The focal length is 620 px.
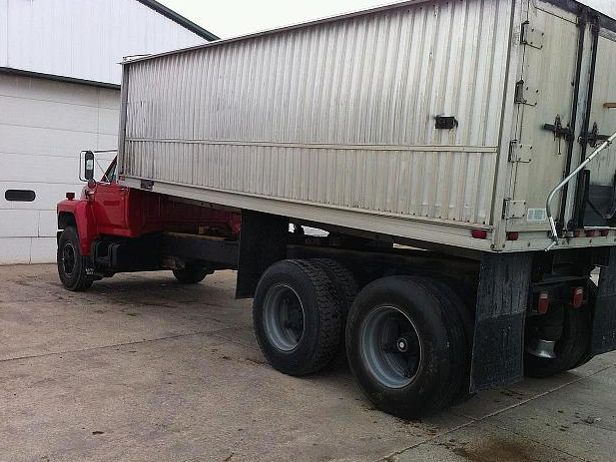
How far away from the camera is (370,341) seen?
512 centimetres

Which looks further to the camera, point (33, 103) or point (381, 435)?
point (33, 103)

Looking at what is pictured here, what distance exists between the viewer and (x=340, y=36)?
545cm

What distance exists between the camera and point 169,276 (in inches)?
459

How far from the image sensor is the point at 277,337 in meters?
6.04

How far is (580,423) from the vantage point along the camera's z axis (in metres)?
4.96

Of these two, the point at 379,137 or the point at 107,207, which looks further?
the point at 107,207

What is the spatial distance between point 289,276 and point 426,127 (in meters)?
1.96

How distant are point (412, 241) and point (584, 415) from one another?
2035mm

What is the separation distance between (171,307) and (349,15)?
505 centimetres

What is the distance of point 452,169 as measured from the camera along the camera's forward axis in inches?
177

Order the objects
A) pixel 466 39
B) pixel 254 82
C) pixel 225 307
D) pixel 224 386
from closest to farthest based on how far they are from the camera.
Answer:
pixel 466 39 → pixel 224 386 → pixel 254 82 → pixel 225 307

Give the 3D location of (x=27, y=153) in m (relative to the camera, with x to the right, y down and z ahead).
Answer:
(-5.53, -1.54, 12.19)

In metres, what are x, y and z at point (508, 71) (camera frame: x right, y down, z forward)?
(1.35, -1.07, 4.17)

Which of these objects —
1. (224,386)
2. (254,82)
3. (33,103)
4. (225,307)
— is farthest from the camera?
(33,103)

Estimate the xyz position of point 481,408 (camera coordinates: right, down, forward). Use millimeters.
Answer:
(1458, 1492, 5200)

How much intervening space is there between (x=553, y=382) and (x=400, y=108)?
318 cm

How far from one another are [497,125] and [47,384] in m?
4.14

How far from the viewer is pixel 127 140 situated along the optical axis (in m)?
8.65

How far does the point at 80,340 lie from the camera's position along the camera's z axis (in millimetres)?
6634

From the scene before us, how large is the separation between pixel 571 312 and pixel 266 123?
137 inches

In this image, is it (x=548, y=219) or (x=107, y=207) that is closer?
(x=548, y=219)

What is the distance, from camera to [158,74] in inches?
313
